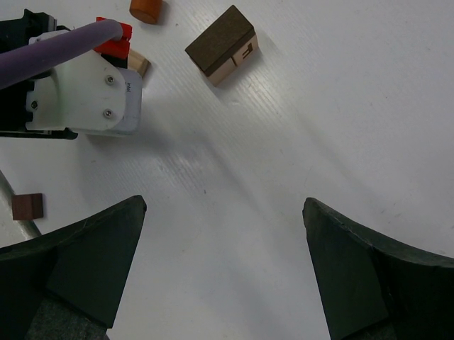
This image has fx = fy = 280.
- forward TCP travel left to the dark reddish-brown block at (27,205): 8.8 centimeters.
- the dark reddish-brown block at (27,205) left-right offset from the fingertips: 23.4 centimeters left.
